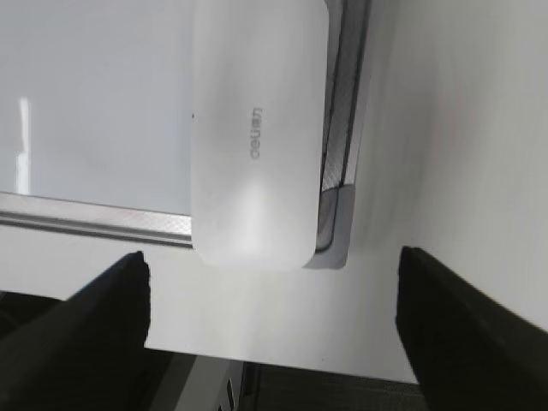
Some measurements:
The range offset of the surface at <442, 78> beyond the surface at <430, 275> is 12.5 centimeters.
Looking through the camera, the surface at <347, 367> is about 25.8 centimeters away.
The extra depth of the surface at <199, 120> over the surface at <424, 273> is 11.1 centimeters.
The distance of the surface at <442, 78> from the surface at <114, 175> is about 18.9 centimeters.
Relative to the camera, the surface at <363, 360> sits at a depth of 25.6 centimeters.
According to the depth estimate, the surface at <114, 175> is 24.2 centimeters from the camera.
